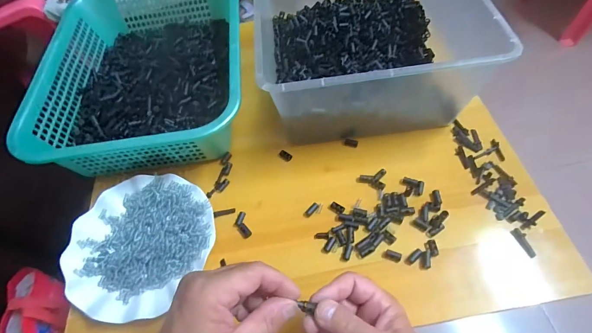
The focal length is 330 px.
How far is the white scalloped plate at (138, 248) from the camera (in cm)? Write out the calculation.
Endpoints: (66, 246), (213, 246)
Physical span ~ 18.4 cm
Span in pixels = 213 - 66 = 147 px
Depth = focal length * physical span / span in pixels = 330 * 18.4 / 147 = 41.3 cm
